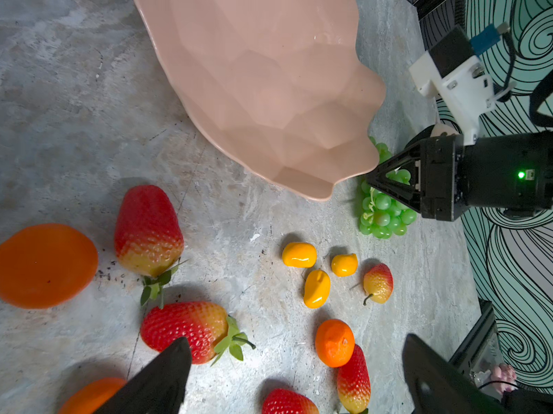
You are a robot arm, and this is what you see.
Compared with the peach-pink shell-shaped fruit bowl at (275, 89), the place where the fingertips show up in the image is lower.
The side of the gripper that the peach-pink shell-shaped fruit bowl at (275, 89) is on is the left.
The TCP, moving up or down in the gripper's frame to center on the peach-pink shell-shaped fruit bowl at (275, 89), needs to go 8.5 centimetres up.
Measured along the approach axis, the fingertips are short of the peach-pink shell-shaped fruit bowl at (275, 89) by 22.9 centimetres.
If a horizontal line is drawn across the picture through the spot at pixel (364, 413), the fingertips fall above it.
